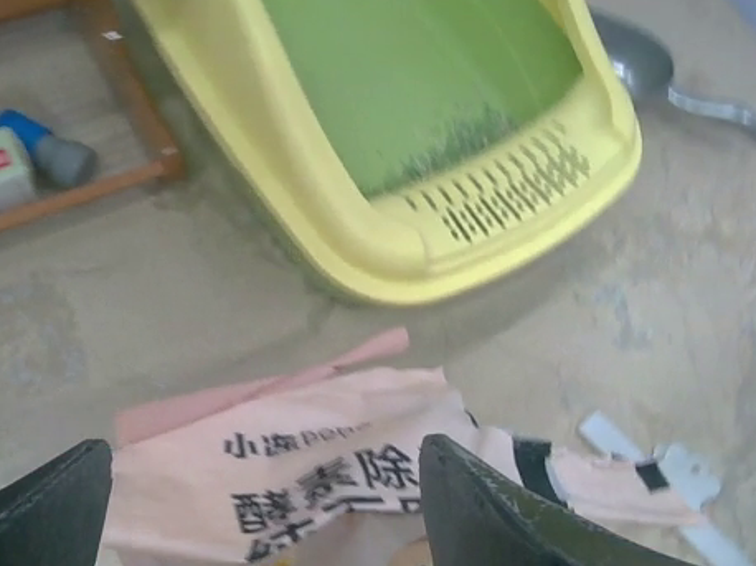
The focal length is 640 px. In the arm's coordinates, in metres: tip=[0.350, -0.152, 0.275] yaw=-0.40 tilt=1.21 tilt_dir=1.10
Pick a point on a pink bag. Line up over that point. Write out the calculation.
Pink bag: at (266, 495)
Spot straight below the gripper: (222, 508)
Offset right in the picture ~ 0.017 m
Offset up in the picture ~ 0.005 m
Picture right, in the arm's axes = (cos(yaw), sin(yaw)) = (cos(-0.40), sin(-0.40)) = (0.921, -0.389)
Picture up, in the arm's axes = (-sin(yaw), cos(yaw)) = (0.389, 0.921)
Move = offset right * picture right + offset up * picture up = 0.017 * (0.921, -0.389) + 0.005 * (0.389, 0.921) = (0.018, -0.002) m
Target = tip + move = (0.350, -0.152) + (0.018, -0.002) = (0.368, -0.154) m
Length of the move = sqrt(0.018**2 + (-0.002)**2) = 0.018 m
Lined up before moving (within 0.02 m)? 0.018 < 0.02, so yes
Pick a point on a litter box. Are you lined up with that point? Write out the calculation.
Litter box: at (420, 104)
Spot straight below the gripper: (222, 508)
Offset right in the picture ~ 0.157 m
Offset up in the picture ~ 0.335 m
Picture right, in the arm's axes = (cos(yaw), sin(yaw)) = (cos(-0.40), sin(-0.40)) = (0.921, -0.389)
Picture up, in the arm's axes = (-sin(yaw), cos(yaw)) = (0.389, 0.921)
Move = offset right * picture right + offset up * picture up = 0.157 * (0.921, -0.389) + 0.335 * (0.389, 0.921) = (0.275, 0.247) m
Target = tip + move = (0.350, -0.152) + (0.275, 0.247) = (0.625, 0.095) m
Length of the move = sqrt(0.275**2 + 0.247**2) = 0.370 m
Lined up (within 0.02 m)? 0.370 >= 0.02, so no
